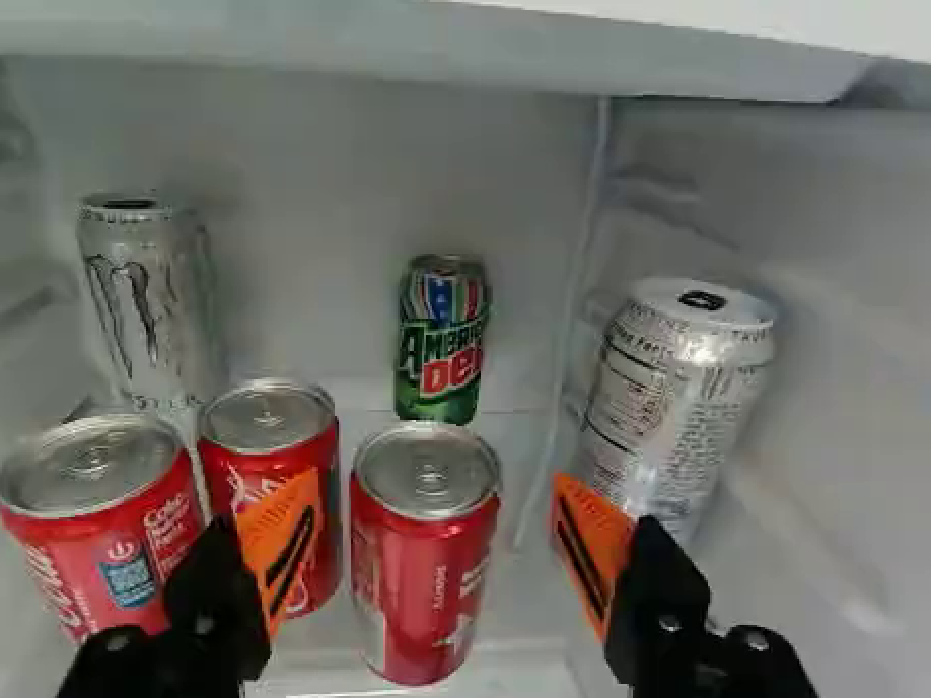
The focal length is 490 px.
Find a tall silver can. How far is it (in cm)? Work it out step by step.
Pixel: (688, 352)
Edge pixels: (598, 362), (739, 429)
Size in pixels = √((739 − 598)² + (429 − 362)²) = 156 px
True size ≈ 6.2 cm
Depth = focal length × true size ÷ size in pixels = 490 × 6.2 ÷ 156 = 19.5 cm
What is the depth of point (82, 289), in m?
0.341
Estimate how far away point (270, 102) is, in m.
0.297
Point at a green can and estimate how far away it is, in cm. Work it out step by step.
Pixel: (445, 297)
Edge pixels: (399, 336), (480, 340)
Size in pixels = √((480 − 399)² + (340 − 336)²) = 81 px
True size ≈ 5.6 cm
Depth = focal length × true size ÷ size in pixels = 490 × 5.6 ÷ 81 = 33.9 cm
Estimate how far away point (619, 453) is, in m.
0.214
